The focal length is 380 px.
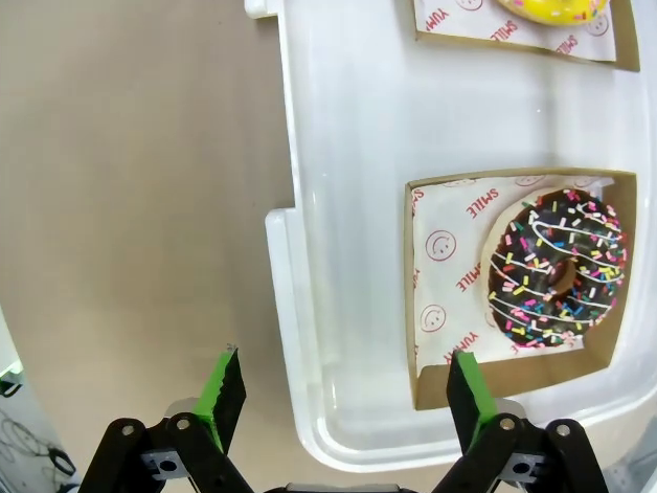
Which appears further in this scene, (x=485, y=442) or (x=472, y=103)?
(x=472, y=103)

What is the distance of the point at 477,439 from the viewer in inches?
3.50

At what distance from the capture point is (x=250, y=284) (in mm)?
229

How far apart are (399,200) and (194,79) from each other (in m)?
0.136

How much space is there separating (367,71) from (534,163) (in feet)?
0.358

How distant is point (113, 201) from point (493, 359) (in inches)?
10.61

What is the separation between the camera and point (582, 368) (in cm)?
20.9

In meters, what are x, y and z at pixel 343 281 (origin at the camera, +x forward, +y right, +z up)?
(0.218, 0.009, -0.020)

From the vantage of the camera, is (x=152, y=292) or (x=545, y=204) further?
(x=152, y=292)

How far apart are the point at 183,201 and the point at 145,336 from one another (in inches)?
4.03

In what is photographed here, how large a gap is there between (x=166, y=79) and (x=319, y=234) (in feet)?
0.425

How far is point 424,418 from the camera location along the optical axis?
0.244 meters

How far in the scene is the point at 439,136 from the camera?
0.641 ft

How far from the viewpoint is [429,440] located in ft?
0.815

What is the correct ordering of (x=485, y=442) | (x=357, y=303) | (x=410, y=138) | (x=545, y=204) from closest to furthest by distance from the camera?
(x=485, y=442), (x=545, y=204), (x=410, y=138), (x=357, y=303)

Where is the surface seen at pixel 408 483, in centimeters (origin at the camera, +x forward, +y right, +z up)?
(28.1, 7.0, -20.4)

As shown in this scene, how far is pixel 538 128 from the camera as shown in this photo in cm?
19.1

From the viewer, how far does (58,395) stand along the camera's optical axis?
0.261 metres

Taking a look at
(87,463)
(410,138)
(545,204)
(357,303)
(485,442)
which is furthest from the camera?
(87,463)

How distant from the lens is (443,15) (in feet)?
0.573

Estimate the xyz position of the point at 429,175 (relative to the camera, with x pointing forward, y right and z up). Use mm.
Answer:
(202, 55, 39)

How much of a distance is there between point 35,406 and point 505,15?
2.257 meters

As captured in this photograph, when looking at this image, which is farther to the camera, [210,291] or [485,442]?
[210,291]
